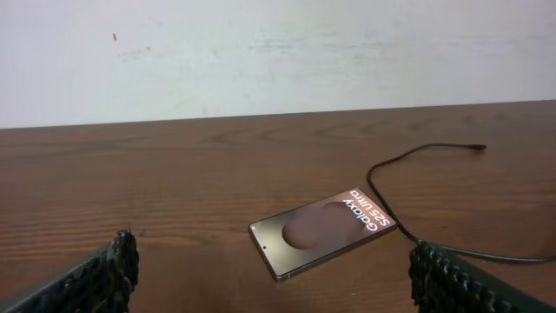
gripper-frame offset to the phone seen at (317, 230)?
4.2 centimeters right; 14.2 centimeters down; 17.7 centimeters forward

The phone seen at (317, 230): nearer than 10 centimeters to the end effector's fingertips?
No

